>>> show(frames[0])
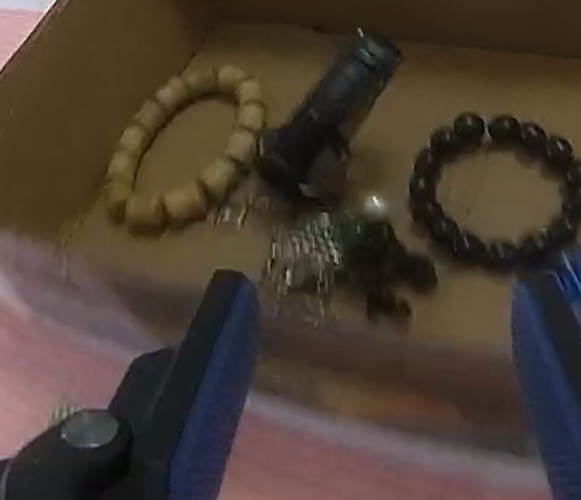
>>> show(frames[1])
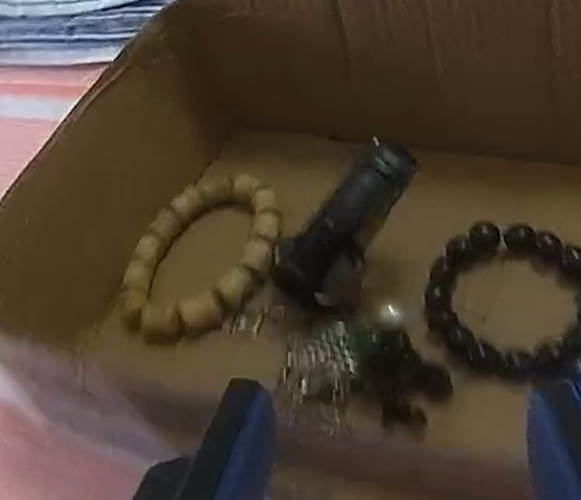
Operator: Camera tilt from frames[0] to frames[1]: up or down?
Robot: up
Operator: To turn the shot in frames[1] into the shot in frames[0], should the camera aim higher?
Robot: no
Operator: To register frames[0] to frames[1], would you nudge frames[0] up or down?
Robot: down
